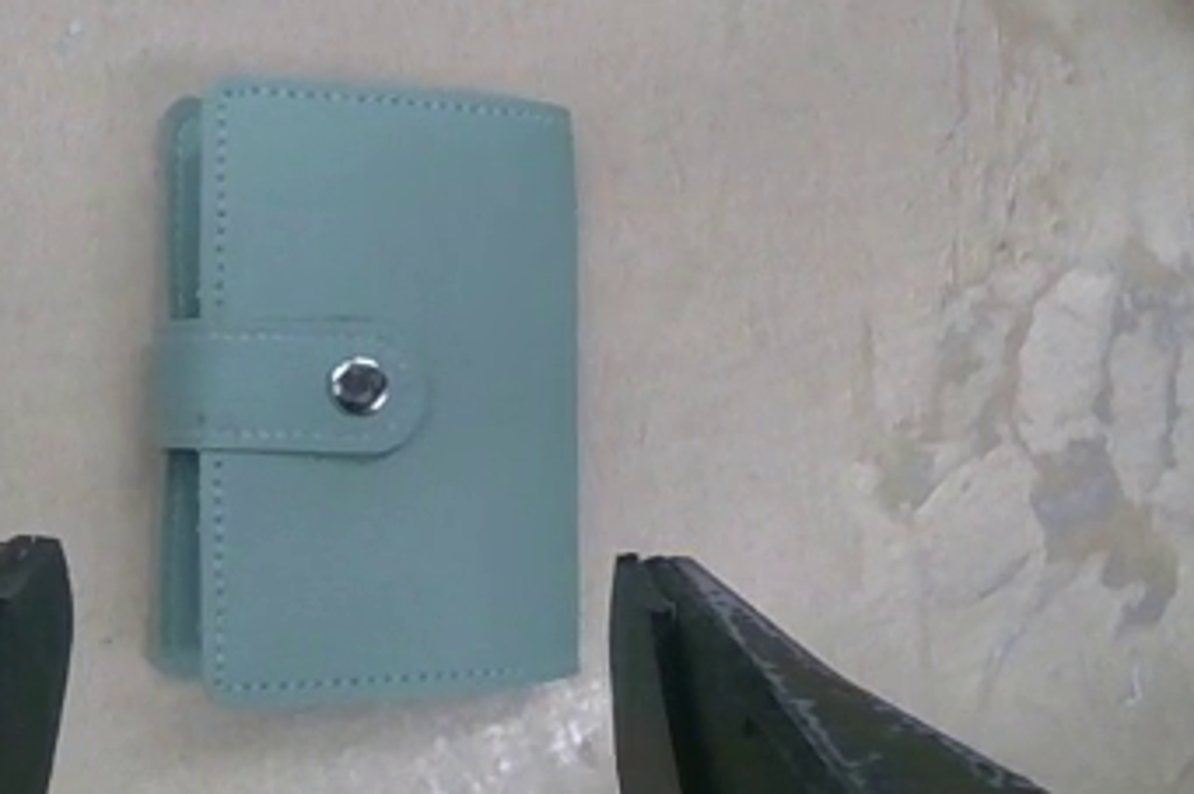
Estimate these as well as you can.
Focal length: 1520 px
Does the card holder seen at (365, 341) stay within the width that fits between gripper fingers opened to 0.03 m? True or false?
False
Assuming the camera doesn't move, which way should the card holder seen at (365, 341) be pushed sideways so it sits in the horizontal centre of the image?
Right
